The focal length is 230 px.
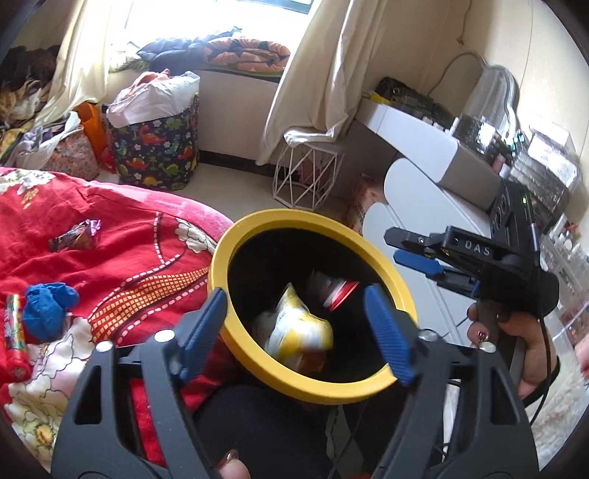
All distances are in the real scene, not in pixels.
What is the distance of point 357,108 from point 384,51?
1.528 feet

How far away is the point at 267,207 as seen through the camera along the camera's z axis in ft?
4.160

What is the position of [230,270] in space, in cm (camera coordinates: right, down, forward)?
(-6.8, 3.8, 23.4)

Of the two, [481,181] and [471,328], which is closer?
[471,328]

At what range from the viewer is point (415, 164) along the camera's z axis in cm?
62.8

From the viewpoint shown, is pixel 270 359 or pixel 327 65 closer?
pixel 270 359

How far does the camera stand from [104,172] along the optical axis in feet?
3.386

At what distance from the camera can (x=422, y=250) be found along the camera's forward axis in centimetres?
17.7

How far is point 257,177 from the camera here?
147.0 cm

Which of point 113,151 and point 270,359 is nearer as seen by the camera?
point 270,359

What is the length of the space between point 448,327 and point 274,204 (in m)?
1.089

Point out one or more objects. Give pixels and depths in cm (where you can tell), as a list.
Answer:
- yellow-rimmed bin (313, 382): 15.5 cm
- bed (120, 258): 20.8 cm
- foil wrapper (75, 235)
- yellow bag (294, 331)

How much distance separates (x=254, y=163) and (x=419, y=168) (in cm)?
109.2

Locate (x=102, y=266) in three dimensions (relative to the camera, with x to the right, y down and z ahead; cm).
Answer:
(-21.4, 3.6, 18.5)

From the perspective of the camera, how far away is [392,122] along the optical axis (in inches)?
30.62

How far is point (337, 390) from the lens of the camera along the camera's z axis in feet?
0.505

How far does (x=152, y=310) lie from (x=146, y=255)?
0.073 meters

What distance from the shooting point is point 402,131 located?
2.312ft
